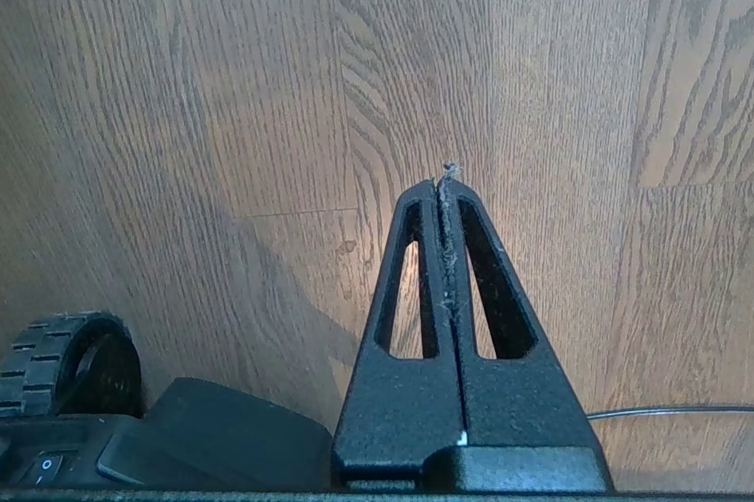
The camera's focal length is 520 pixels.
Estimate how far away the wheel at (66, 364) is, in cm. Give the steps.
Real span ~ 12.2 cm
Edge pixels: (0, 365), (138, 363)
Apparent span = sqrt((138 - 0)**2 + (365 - 363)**2) = 138 px
Depth = focal length * real span / apparent span = 520 * 12.2 / 138 = 46.0 cm
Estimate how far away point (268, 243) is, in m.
0.499
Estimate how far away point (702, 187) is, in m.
0.464
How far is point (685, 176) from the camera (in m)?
0.460
